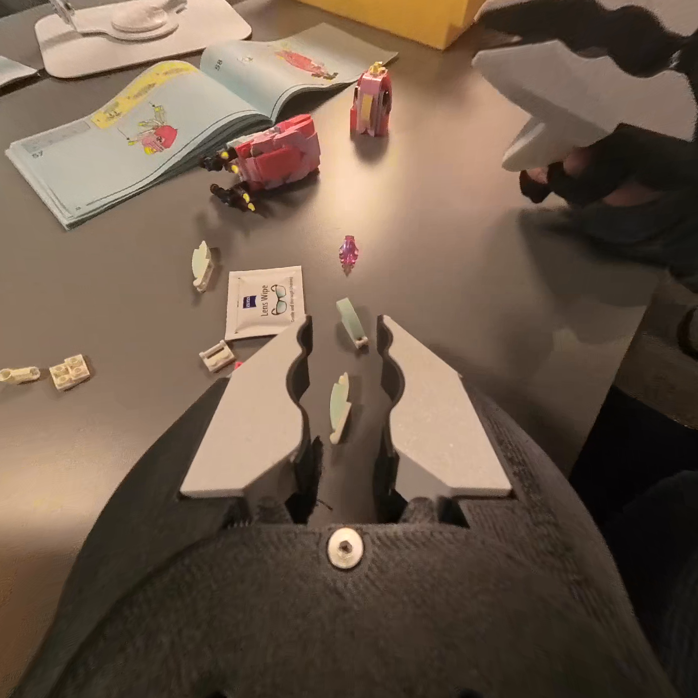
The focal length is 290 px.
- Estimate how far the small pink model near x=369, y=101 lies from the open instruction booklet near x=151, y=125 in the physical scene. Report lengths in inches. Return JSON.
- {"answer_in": 7.6}
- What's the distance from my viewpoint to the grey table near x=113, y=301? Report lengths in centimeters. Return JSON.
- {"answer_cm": 19.4}
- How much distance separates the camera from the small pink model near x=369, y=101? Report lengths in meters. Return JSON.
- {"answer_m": 0.249}
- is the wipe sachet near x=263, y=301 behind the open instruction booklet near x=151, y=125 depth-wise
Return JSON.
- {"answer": false}
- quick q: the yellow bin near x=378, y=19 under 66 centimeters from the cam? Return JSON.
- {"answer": true}
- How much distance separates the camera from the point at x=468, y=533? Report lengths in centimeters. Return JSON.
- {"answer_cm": 5.2}
